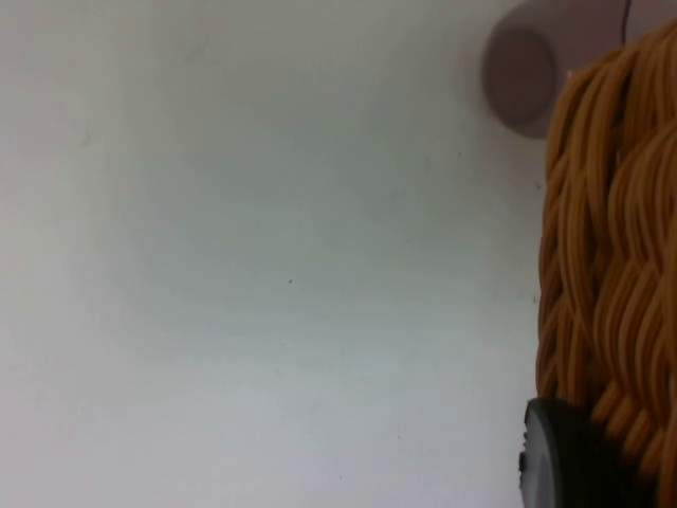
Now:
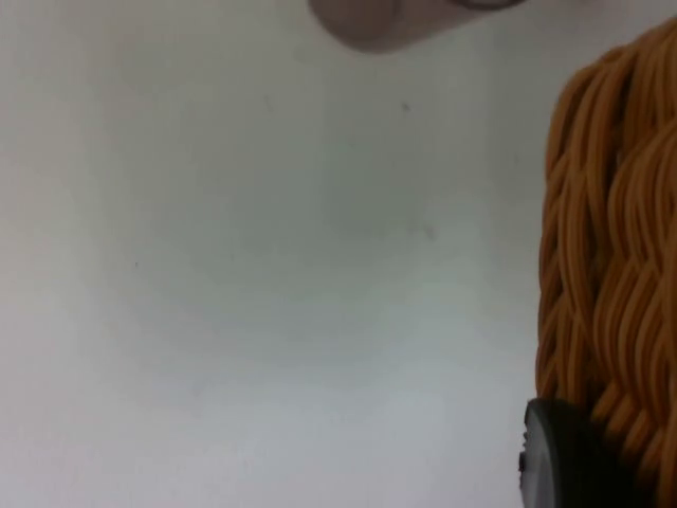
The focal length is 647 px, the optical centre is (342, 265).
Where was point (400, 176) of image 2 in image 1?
[519, 241]
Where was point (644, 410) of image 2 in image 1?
on the gripper
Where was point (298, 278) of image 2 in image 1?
[417, 318]
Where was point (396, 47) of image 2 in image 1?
[539, 126]
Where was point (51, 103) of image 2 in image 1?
[250, 125]
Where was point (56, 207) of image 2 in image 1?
[234, 218]
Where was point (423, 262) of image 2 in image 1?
[523, 323]
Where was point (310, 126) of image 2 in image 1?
[455, 183]
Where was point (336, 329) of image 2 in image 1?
[439, 370]
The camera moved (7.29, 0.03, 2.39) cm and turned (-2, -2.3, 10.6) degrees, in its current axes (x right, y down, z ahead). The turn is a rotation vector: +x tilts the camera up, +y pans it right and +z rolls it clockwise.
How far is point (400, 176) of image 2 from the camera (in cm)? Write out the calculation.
Same point in image 1: (519, 241)
Lens distortion: small
Without the rotation = (519, 241) rotated by (2, 2.3, -10.6) degrees = (538, 183)
Shift in x = 538 - 400 = 138 px
Pixels from centre = 538 - 342 = 196 px
Depth = (focal length * move right - pixels from centre * move ahead) / shift = (647 * 7.29 - 196 * 2.39) / 138 = (4716.63 - 468.44) / 138 = 4248.19 / 138 = 30.8 cm
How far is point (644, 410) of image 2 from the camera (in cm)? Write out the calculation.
Same point in image 1: it moves with the camera, so can't triangulate
Depth ~ 8.7 cm
